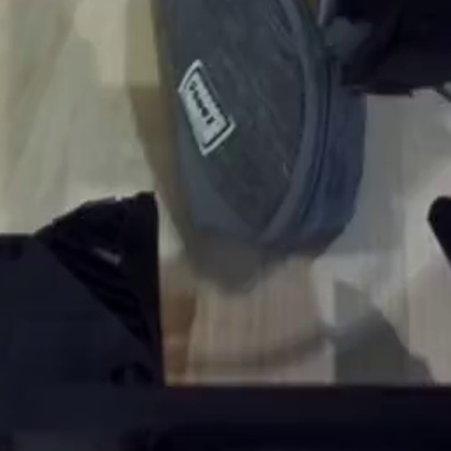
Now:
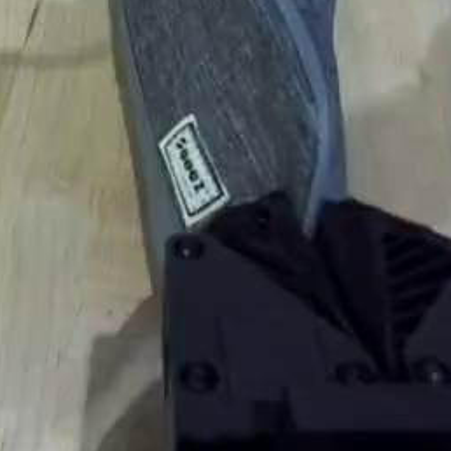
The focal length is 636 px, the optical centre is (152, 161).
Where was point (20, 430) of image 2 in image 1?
hidden
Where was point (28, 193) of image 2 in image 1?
[76, 120]
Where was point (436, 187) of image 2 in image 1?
out of view
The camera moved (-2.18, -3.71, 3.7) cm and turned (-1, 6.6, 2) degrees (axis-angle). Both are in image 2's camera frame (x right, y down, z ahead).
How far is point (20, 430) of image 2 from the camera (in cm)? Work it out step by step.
Match in image 1: hidden, so can't triangulate
Estimated depth ≈ 21.9 cm
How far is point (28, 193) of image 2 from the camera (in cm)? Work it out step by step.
Match in image 1: (76, 120)
Lens distortion: small
Corrected for the turn = (76, 120) rotated by (1, -6.6, -2) degrees = (-1, 112)
Shift in y = 112 - 193 = -81 px
Pixels from centre = 112 - 161 = -49 px
Depth = (focal length * move down - pixels from centre * move ahead) / shift = (636 * (-3.71) - (-49) * 3.7) / (-81) = (-2359.56 - (-181.3)) / (-81) = -2178.26 / (-81) = 26.9 cm
